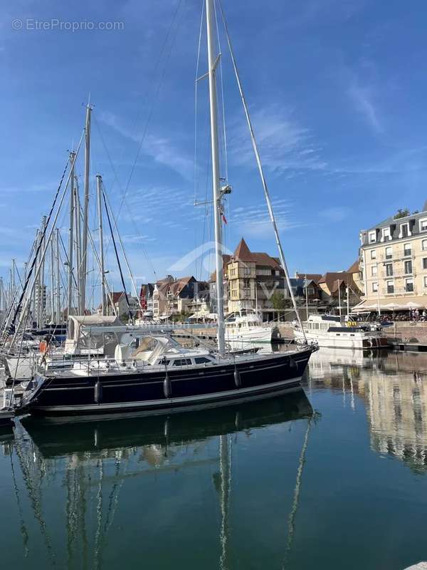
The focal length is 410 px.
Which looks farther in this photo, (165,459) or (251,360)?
(251,360)

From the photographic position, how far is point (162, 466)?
42.7ft

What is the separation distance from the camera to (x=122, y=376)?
18.0 metres

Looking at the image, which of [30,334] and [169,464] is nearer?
[169,464]

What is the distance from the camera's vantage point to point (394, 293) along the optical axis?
193 ft

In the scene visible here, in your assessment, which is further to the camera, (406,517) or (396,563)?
(406,517)

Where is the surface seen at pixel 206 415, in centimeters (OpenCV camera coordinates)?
(-34, 593, 1891)

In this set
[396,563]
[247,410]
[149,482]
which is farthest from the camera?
[247,410]

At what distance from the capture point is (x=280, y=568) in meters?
7.50

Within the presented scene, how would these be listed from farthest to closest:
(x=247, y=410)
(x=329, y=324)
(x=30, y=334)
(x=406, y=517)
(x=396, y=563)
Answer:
(x=329, y=324), (x=30, y=334), (x=247, y=410), (x=406, y=517), (x=396, y=563)

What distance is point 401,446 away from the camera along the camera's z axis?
1377 cm

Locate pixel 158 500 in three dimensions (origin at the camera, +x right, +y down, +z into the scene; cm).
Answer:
(-140, 547, 1051)

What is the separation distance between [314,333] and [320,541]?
4537 centimetres

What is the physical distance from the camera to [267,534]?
28.3ft

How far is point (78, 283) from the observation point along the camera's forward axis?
30344mm

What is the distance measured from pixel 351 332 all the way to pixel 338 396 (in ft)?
86.1

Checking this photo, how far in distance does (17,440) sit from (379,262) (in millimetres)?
56537

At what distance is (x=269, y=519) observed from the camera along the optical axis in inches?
365

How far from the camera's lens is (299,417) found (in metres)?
18.3

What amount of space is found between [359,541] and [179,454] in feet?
23.6

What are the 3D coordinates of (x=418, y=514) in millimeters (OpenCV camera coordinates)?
(4617, 5145, 9305)

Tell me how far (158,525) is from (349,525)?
13.6ft

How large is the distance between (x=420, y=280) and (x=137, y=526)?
55.0 metres
